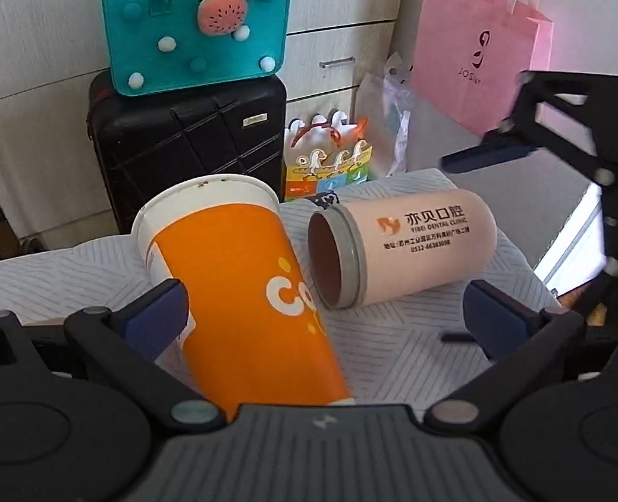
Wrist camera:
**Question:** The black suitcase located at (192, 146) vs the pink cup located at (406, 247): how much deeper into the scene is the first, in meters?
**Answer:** It's 0.462 meters deeper.

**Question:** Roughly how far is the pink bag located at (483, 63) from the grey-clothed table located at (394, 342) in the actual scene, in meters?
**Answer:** About 0.774 meters.

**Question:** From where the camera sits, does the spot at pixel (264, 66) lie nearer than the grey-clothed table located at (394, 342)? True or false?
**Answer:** false

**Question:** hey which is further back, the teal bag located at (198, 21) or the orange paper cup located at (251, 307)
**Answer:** The teal bag, I'd say.

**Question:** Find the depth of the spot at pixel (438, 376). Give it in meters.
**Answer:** Depth: 0.254 meters.

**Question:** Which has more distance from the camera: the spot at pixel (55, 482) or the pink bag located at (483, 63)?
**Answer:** It's the pink bag located at (483, 63).

